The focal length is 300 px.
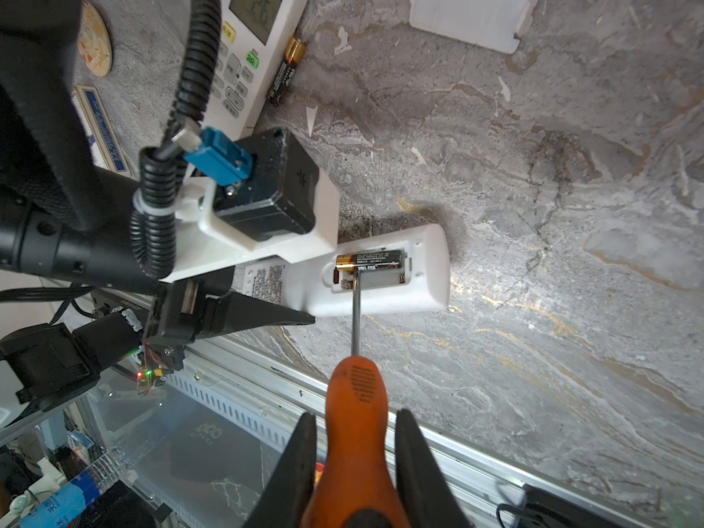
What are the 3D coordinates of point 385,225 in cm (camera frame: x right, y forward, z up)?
(2.4, 21.3, 2.6)

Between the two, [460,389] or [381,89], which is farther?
[460,389]

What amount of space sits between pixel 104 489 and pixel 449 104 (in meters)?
0.895

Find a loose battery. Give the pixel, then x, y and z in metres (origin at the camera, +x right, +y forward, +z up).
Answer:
[285, 71], at (-0.046, 0.202, 0.125)

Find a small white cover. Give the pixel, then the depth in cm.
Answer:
[464, 18], 15.4 cm

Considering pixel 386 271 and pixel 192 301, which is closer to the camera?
pixel 192 301

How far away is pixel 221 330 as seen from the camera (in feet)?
0.529

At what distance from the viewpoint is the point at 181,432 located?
1.602ft

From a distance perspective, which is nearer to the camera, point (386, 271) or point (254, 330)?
point (386, 271)

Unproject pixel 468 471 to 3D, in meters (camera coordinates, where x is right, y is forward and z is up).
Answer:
(0.098, 0.251, -0.164)

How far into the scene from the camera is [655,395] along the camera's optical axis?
0.564ft

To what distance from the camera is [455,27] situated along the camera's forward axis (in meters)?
0.157

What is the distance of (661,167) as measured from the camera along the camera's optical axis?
0.461ft

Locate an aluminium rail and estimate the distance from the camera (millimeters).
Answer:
(451, 448), 251 millimeters

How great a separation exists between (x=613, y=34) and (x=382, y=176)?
0.128m

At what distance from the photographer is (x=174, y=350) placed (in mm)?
399

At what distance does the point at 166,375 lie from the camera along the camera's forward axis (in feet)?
1.461

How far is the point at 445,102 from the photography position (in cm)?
17.1

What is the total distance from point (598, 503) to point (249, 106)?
1.212ft

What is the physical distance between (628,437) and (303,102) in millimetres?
298

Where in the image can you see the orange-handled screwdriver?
[358,388]
